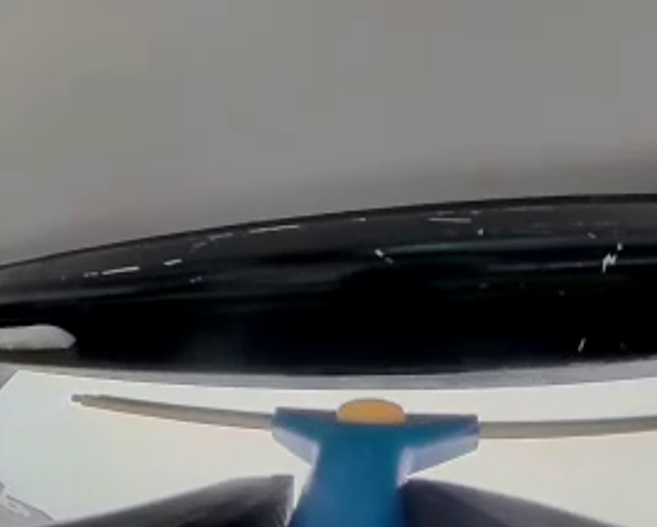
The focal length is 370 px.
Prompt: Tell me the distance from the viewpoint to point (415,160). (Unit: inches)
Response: Around 10.0 inches

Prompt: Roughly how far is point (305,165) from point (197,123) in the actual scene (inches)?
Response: Around 3.5 inches

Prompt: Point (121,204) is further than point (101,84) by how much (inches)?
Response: Around 2.2 inches

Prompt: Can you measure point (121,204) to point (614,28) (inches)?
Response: Around 16.0 inches

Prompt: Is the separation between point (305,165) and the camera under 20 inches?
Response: Yes

